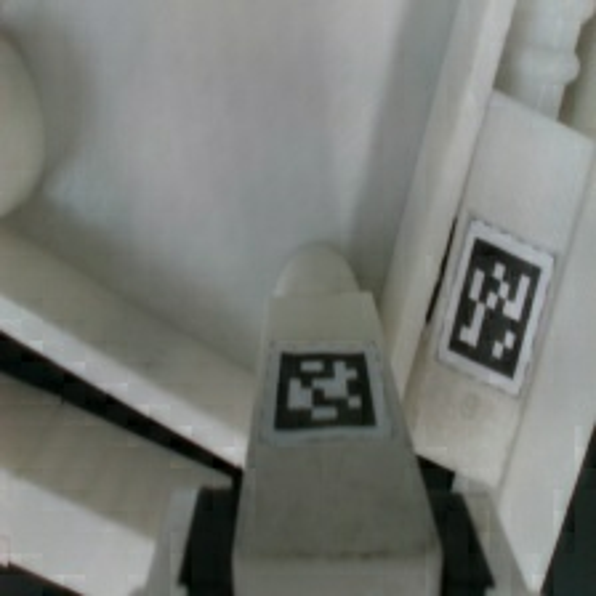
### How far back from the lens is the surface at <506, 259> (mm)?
About 119 mm

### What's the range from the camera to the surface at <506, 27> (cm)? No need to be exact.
About 11 cm

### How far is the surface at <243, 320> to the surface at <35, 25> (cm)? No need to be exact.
About 9 cm

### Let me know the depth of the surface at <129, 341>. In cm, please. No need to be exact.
About 14 cm

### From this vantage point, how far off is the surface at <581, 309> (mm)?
About 119 mm

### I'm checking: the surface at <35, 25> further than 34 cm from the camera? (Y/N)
N

